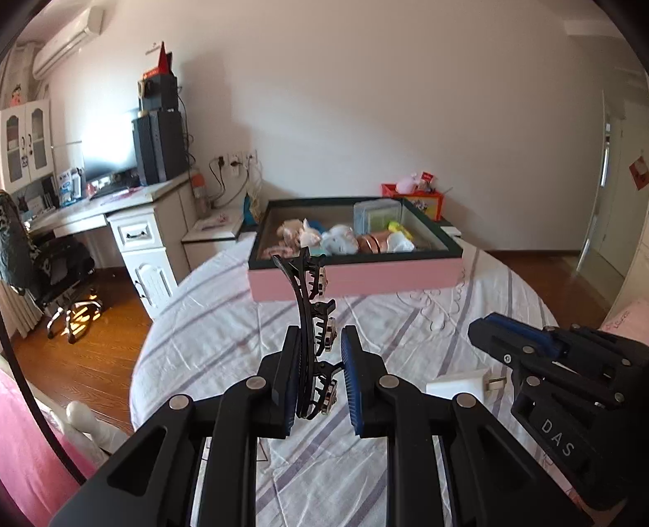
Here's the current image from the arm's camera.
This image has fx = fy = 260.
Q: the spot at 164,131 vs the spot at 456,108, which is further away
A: the spot at 456,108
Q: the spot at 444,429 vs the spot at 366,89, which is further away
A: the spot at 366,89
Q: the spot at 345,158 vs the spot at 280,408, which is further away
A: the spot at 345,158
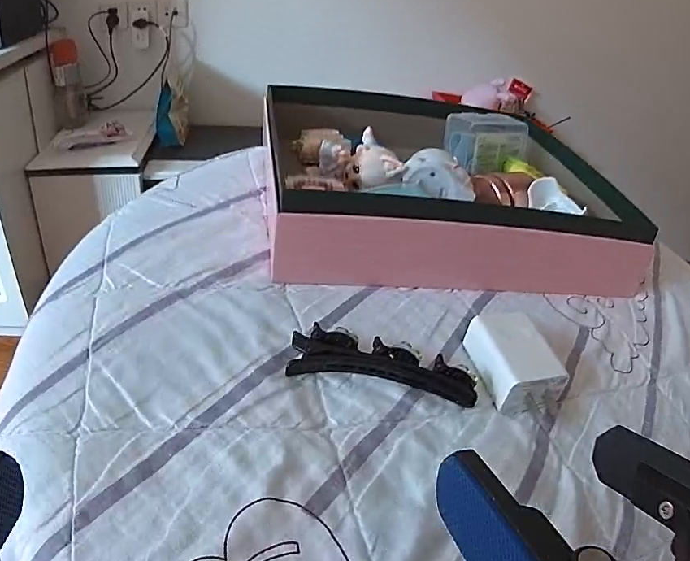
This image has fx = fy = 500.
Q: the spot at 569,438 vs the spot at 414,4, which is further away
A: the spot at 414,4
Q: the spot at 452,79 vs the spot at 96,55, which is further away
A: the spot at 452,79
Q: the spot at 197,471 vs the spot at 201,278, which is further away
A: the spot at 201,278
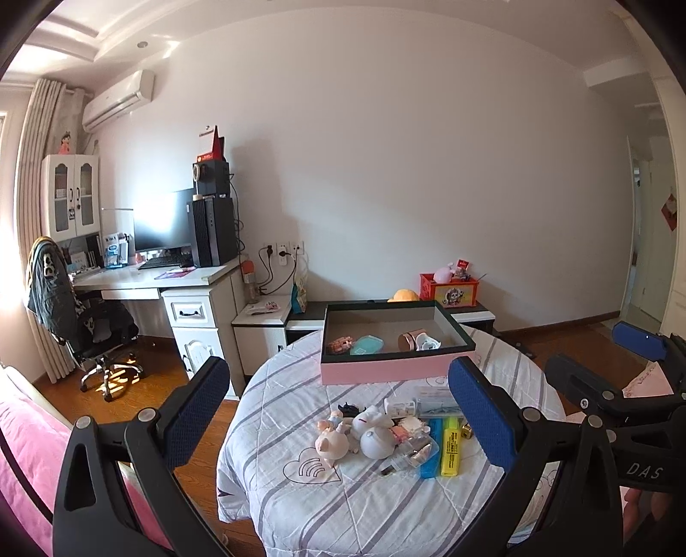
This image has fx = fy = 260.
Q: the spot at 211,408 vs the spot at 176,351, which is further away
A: the spot at 176,351
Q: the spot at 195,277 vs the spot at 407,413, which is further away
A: the spot at 195,277
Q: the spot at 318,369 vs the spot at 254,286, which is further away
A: the spot at 254,286
